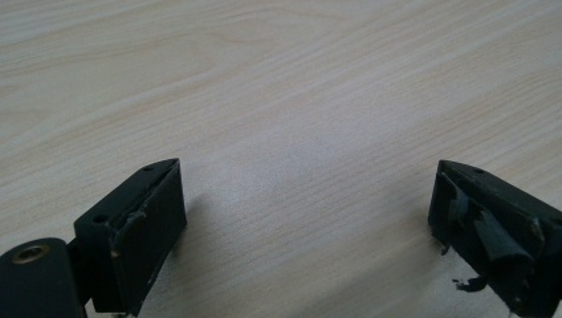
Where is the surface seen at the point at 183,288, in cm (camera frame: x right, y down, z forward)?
(-3.1, 4.1, 9.2)

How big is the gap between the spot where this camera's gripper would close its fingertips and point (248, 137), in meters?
0.03

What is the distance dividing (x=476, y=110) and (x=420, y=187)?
0.05m

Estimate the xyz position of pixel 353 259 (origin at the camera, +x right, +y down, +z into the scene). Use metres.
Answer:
(0.024, 0.033, 0.095)

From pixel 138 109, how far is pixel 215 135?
1.47 inches

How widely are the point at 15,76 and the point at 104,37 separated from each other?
43 mm

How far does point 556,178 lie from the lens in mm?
107

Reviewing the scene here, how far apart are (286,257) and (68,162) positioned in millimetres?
93

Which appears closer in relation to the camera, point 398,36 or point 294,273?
point 294,273

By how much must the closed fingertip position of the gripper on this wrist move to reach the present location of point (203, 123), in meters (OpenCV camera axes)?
(-0.042, -0.022, 0.007)

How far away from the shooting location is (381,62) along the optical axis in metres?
0.13

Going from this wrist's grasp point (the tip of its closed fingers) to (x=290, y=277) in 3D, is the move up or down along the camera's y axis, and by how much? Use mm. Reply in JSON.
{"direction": "down", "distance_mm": 31}

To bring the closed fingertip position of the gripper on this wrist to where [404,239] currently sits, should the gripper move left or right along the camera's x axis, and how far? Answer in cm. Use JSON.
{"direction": "right", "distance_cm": 3.3}

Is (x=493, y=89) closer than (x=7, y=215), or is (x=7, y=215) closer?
(x=7, y=215)

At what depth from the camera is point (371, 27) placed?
0.14 m

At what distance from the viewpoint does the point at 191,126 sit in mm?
120

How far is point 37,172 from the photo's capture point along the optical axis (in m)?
0.11

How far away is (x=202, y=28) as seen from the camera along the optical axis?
0.481ft

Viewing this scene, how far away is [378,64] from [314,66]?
0.03 m

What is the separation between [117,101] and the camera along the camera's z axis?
126 mm

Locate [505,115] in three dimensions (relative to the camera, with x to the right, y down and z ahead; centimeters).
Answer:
(9.4, -1.8, 12.0)

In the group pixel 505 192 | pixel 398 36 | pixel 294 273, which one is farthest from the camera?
pixel 398 36

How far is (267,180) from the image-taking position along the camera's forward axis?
0.355ft

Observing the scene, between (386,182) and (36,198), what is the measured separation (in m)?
0.13

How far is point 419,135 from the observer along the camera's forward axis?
0.381 ft

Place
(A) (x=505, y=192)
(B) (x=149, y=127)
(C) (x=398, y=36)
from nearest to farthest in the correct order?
(A) (x=505, y=192)
(B) (x=149, y=127)
(C) (x=398, y=36)
